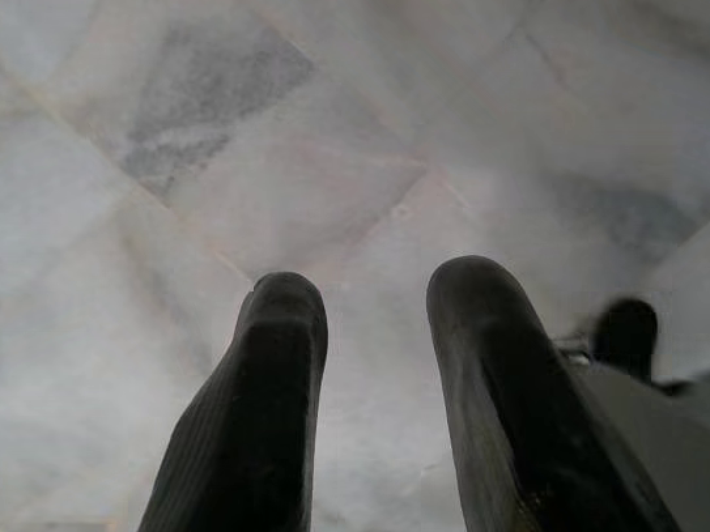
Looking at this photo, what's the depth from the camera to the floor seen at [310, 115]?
632 millimeters
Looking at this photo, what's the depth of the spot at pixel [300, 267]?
639 millimeters
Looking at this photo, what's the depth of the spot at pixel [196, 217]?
642 millimeters
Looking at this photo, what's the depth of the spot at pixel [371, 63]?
629 millimeters
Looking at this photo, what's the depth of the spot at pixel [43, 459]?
660 millimeters
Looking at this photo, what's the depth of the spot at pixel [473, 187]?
630 millimeters
